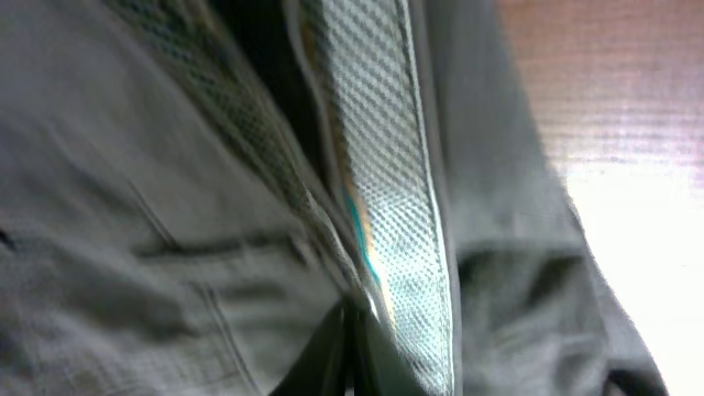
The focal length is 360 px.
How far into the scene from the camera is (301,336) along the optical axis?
0.152 m

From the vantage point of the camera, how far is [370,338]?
74 mm

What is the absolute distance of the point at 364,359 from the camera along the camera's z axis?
7.2cm

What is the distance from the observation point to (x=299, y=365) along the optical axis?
0.063 meters
